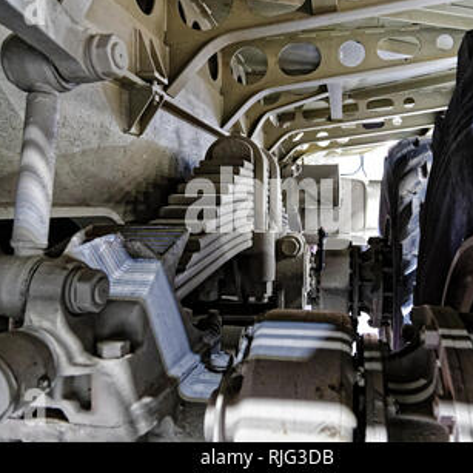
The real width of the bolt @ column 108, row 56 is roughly 0.061 m.
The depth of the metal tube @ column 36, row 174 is 0.787 m.
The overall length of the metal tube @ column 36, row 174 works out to 0.269 m.
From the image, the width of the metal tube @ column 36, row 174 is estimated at 0.054 m.
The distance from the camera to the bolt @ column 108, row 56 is 0.744 m.
